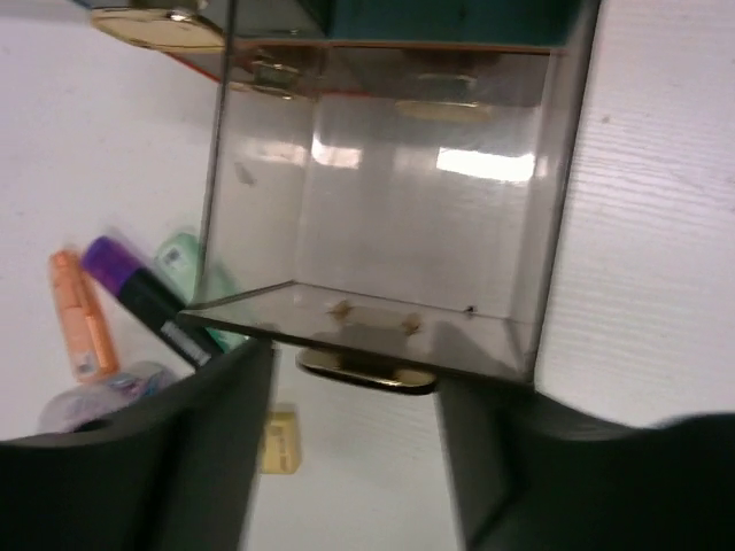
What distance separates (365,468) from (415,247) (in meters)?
0.13

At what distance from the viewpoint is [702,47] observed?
0.20m

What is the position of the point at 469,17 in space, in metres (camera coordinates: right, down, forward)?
(0.030, -0.080, 0.138)

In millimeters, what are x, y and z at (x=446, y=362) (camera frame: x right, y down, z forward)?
(18, 20, 108)

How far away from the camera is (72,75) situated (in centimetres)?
27.4

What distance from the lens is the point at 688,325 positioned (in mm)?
210

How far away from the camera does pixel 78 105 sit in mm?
275

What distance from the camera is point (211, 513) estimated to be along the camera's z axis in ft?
0.29

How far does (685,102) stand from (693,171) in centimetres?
3.1

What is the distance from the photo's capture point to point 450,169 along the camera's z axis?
22.8 cm

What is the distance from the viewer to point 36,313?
0.30 metres

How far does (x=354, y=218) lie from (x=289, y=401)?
0.11m

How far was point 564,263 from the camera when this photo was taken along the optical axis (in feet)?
0.72

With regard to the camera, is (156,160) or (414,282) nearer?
(414,282)

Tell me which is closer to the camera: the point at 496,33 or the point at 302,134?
the point at 496,33

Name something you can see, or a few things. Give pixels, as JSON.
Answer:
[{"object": "pulled-out smoky clear drawer", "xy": [379, 195]}]

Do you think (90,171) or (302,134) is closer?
(302,134)

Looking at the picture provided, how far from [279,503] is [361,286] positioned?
0.469 ft
